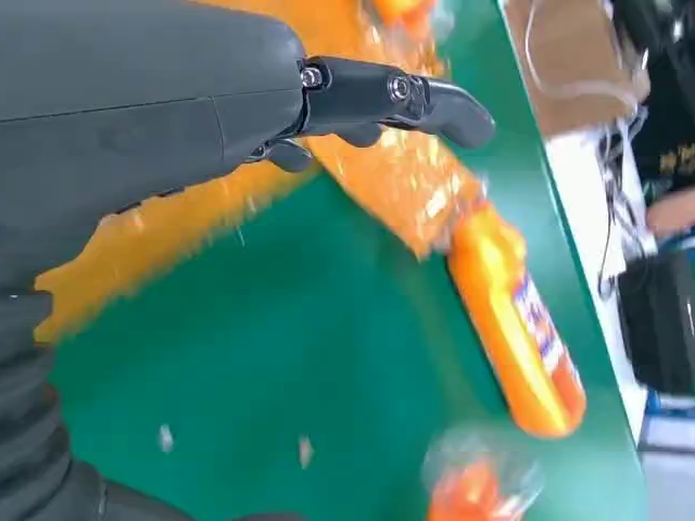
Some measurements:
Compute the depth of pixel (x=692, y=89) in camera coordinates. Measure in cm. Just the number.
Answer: 59
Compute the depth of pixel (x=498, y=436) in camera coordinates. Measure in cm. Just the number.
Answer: 48
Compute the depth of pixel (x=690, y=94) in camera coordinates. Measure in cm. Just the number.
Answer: 60
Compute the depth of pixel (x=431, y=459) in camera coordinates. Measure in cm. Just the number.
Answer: 40
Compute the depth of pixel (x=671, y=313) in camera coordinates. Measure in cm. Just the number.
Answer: 81
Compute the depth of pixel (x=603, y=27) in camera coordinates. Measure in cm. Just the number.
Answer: 54
